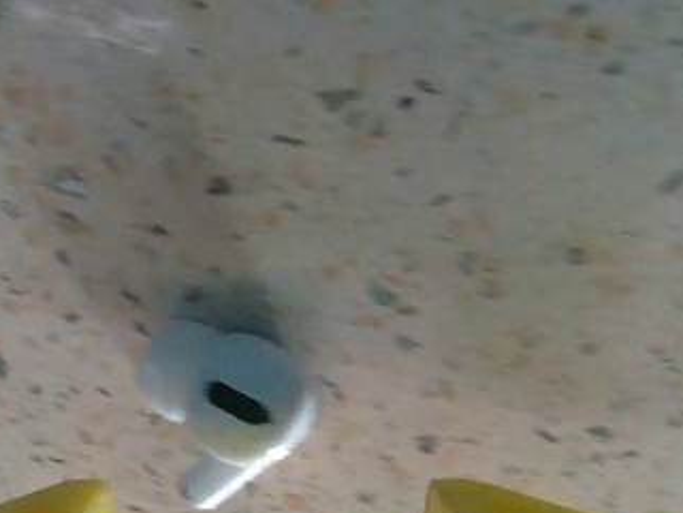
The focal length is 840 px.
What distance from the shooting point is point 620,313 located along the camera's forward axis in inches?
3.83

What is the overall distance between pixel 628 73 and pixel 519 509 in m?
0.043

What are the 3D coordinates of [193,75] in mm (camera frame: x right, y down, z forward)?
(-16, -19, 88)

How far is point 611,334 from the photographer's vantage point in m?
0.099

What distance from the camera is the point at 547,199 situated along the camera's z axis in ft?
0.296

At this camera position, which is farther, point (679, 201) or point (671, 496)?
point (671, 496)

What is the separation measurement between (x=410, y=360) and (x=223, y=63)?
43 millimetres

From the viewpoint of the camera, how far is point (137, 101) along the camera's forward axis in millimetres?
90

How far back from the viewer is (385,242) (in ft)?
0.316

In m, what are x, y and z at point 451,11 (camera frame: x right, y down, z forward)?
(0.010, -0.023, 0.080)

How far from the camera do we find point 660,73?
81 millimetres

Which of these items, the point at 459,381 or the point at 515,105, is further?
the point at 459,381

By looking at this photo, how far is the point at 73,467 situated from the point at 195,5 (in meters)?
0.079

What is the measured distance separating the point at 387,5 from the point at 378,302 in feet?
0.119

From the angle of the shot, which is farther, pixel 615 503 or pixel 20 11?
pixel 615 503

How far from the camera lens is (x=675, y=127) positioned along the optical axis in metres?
0.084

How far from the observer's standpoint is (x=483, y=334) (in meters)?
0.102

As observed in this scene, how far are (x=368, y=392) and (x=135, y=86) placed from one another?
49 mm

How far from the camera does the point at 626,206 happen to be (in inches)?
3.52

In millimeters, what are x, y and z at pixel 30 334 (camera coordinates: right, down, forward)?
(-43, 11, 113)

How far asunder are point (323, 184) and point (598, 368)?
0.129 ft
